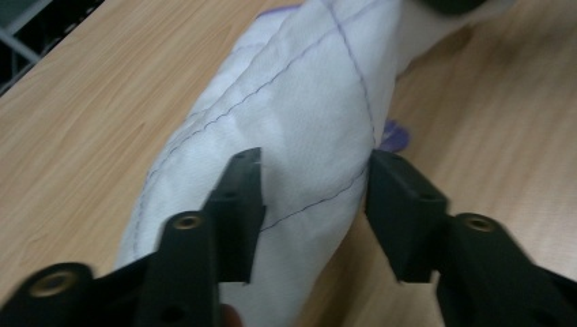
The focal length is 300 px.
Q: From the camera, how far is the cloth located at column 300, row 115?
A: Approx. 8.6 cm.
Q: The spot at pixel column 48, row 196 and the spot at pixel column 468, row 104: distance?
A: Approx. 26.4 cm.
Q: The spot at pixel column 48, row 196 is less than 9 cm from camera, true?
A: No.
